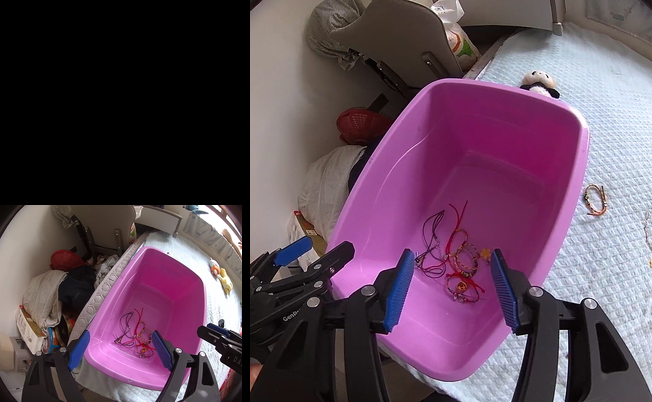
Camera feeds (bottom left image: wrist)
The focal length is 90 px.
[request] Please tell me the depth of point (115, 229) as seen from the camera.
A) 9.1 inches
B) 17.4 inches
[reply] B
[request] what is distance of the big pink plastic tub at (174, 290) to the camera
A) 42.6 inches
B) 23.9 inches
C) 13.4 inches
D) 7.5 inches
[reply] C
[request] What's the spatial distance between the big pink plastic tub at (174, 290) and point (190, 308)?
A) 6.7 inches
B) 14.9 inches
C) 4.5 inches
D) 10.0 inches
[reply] C
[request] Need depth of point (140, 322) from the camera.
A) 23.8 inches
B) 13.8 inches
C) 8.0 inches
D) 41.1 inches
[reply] B
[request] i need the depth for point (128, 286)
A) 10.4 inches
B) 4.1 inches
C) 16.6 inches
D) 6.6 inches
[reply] A
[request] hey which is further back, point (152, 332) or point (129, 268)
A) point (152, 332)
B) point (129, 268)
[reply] A
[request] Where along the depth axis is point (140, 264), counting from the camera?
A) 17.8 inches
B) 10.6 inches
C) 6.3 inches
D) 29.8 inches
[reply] B
